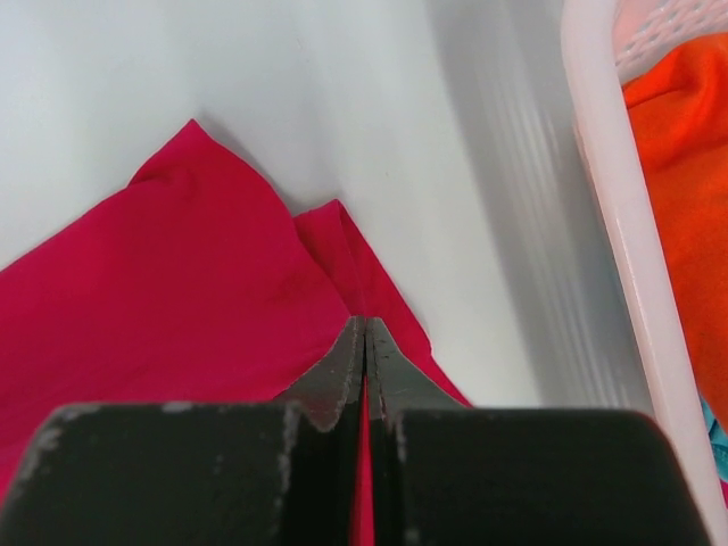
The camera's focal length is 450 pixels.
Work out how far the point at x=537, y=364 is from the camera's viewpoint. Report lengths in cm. about 24.5 centimetres
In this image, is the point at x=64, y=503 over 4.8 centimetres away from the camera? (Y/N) N
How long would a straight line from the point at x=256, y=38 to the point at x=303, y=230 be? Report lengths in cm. about 10.1 centimetres
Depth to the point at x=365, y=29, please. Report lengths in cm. about 22.3 centimetres
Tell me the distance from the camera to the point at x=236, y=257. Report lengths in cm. about 23.9 centimetres
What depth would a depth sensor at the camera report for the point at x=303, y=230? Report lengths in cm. about 23.3 centimetres
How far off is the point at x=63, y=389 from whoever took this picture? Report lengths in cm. about 25.4 centimetres
